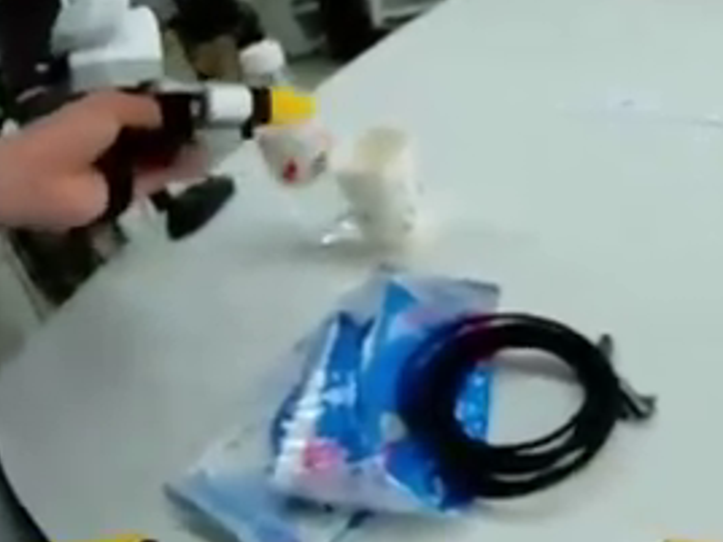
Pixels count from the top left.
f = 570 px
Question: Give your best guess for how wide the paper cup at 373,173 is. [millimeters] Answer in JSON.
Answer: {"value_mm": 54}

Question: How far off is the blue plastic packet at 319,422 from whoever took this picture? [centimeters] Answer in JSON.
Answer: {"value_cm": 30.8}

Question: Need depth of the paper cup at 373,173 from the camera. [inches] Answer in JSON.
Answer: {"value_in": 15.8}

